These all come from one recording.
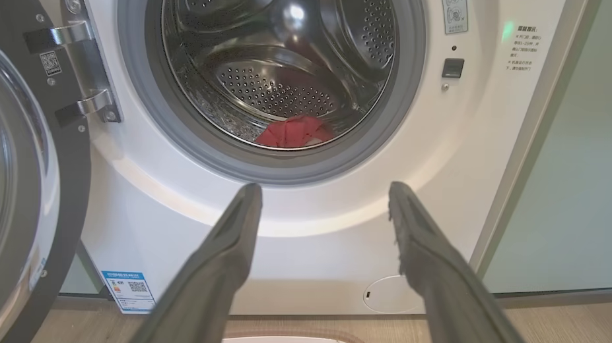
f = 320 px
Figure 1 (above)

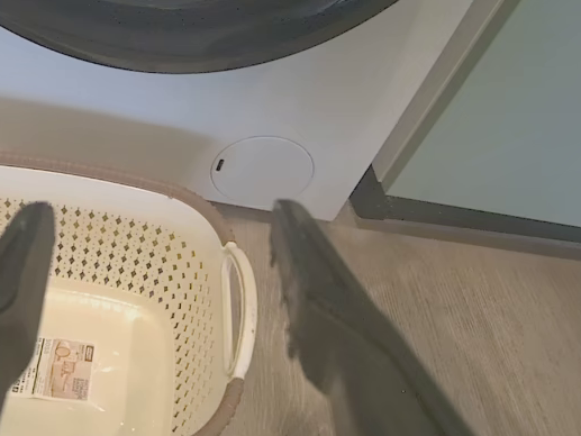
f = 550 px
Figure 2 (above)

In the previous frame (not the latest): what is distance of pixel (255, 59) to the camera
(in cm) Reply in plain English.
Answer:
That's 38.0 cm.
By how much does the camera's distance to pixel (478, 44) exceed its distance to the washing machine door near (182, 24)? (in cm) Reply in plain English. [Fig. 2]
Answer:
I'd say 10.6 cm.
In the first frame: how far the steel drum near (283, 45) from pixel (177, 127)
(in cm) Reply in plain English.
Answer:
Somewhere around 16.4 cm.
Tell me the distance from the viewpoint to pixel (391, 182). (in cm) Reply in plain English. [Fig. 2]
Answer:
Around 65.1 cm.
